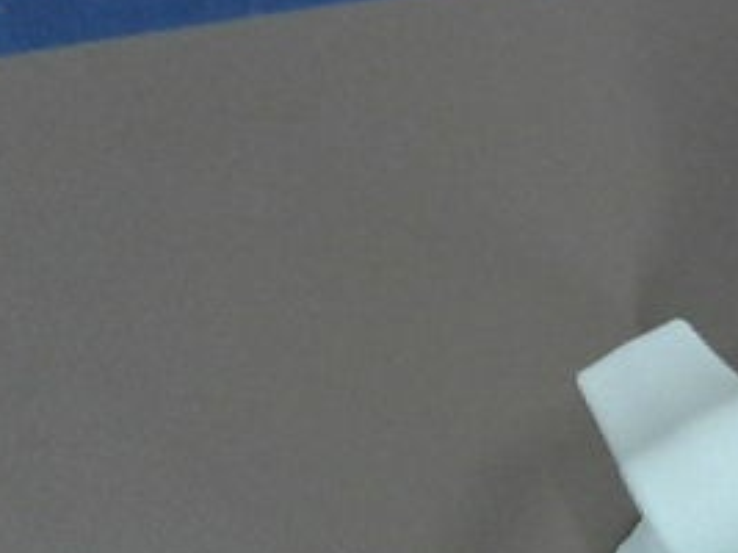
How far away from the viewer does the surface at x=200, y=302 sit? Depth: 0.207 m.
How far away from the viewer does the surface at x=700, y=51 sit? Depth: 0.197 m.
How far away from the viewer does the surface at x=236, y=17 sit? Depth: 0.202 m.
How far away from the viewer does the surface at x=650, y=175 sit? Depth: 0.200 m.
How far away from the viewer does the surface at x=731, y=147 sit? Depth: 0.199 m.
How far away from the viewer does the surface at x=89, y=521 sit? Depth: 0.212 m.
